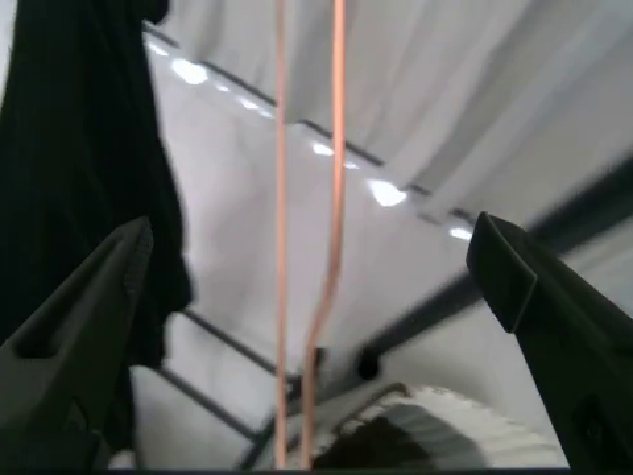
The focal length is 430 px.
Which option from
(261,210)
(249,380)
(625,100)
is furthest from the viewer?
(261,210)

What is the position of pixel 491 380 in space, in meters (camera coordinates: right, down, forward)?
(0.475, 0.391, 1.200)

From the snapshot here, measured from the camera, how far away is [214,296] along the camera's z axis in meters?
1.124

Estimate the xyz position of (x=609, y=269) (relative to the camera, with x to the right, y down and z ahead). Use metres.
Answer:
(0.801, 0.088, 1.226)

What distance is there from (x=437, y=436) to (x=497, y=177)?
68.8cm

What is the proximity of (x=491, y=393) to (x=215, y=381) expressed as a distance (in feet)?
2.420

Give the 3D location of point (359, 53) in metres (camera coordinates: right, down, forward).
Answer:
(0.114, -0.493, 1.152)

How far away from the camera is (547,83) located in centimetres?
88.6

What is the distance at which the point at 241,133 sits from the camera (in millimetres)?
1355

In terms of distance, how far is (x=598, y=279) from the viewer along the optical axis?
1.261m

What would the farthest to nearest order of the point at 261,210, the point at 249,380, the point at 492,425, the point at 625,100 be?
the point at 261,210, the point at 249,380, the point at 625,100, the point at 492,425

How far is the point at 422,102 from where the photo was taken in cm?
116.7

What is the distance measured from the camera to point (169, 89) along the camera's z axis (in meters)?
1.371

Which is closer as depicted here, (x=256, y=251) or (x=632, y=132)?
(x=632, y=132)

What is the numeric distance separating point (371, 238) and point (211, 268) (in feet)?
1.579

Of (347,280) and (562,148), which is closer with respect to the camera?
(562,148)

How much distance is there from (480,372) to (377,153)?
70.8cm

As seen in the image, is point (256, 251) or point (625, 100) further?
point (256, 251)

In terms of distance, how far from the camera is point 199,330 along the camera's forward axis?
1.073 metres

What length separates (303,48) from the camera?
116.0 cm

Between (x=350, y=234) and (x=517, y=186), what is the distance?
1.544 ft

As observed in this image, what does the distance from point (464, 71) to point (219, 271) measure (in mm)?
780

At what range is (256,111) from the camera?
1.402m
